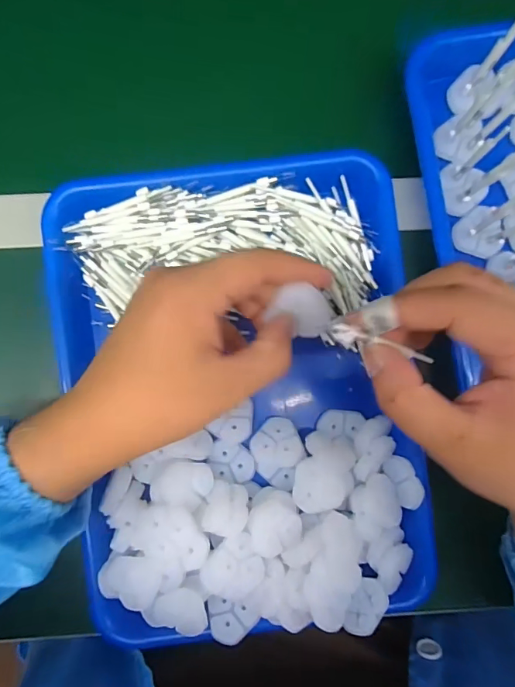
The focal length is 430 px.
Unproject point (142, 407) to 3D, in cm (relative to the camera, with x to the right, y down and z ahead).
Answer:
(-5.7, 3.2, 21.2)

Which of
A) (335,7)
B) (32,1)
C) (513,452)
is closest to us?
(513,452)

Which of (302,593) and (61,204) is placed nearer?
(302,593)

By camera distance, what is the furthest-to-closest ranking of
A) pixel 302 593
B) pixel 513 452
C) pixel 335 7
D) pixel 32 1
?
pixel 335 7
pixel 32 1
pixel 302 593
pixel 513 452

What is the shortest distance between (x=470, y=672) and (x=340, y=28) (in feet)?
2.723

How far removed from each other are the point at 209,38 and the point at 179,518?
0.726 meters

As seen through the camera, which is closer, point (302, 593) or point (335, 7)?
point (302, 593)

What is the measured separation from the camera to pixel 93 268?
307 mm

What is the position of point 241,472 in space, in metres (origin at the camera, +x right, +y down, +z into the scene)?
(-0.012, 0.097, 0.316)

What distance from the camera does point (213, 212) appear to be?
313 mm

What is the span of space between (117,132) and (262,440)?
634 mm

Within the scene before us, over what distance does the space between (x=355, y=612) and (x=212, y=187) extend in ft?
1.021

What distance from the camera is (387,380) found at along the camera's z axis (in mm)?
201

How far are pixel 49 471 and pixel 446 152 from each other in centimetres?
34.5

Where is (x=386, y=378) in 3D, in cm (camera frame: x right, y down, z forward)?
(6.0, 1.7, 20.2)

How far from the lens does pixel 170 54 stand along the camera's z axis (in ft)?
2.301

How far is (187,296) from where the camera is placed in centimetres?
20.7

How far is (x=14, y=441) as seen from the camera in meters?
0.208

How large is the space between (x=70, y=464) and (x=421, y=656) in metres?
0.328

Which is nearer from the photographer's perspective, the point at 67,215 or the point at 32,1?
the point at 67,215

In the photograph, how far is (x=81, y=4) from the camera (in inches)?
25.03

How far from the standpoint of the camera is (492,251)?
0.335 m

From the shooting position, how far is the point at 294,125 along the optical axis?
2.537 feet
